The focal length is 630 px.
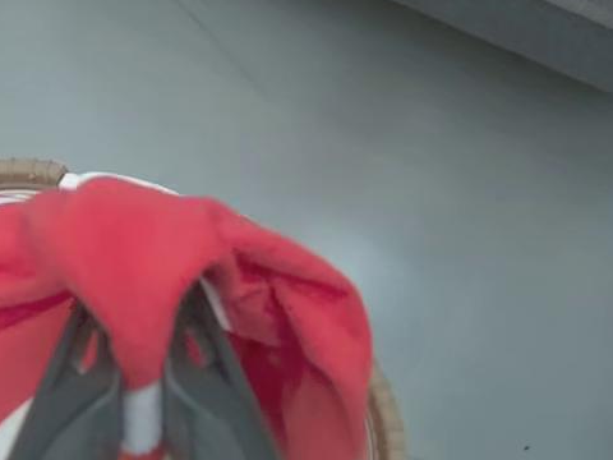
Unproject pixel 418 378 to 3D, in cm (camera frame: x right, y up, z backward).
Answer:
(6.6, -9.1, -40.4)

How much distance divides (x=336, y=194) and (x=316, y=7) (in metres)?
0.154

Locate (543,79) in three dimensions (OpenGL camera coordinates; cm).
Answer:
(16.6, 10.8, -49.9)

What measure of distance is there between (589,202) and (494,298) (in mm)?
99

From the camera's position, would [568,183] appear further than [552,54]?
Yes

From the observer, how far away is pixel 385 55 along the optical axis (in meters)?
0.483

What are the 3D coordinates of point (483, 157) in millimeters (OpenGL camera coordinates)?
(118, 50, -467)

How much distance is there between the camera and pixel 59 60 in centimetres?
43.6

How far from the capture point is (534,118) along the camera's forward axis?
1.592ft

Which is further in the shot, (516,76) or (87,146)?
(516,76)

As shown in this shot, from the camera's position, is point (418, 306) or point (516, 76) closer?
point (418, 306)

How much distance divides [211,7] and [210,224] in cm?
42.0

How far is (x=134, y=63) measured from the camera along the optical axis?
1.465ft

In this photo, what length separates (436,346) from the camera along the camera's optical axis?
413mm

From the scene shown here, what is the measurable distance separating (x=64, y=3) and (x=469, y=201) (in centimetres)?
32.7

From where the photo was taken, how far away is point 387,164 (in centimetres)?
45.3

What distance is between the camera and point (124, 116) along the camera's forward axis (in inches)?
16.93

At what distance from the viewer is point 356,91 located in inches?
18.48

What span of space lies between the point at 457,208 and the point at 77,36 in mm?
298

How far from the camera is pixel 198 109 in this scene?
0.443 m

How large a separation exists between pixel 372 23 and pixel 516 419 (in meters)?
0.291
